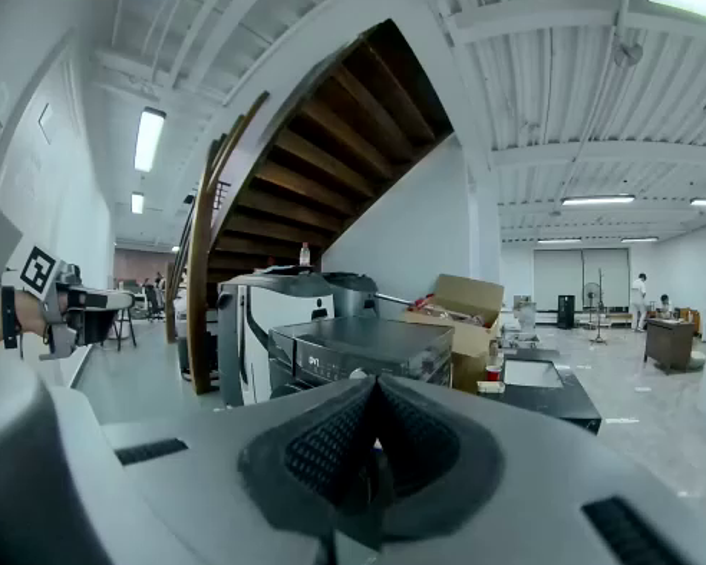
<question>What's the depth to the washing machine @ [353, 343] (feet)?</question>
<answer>Looks like 2.3 feet.</answer>
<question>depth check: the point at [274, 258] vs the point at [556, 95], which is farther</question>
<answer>The point at [274, 258] is the farther one.</answer>
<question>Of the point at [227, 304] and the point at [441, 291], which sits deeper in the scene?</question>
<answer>The point at [441, 291] sits farther back.</answer>
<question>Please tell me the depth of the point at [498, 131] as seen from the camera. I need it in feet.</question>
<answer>The point at [498, 131] sits about 5.1 feet away.</answer>
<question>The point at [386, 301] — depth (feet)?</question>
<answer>Roughly 6.7 feet from the viewpoint.</answer>
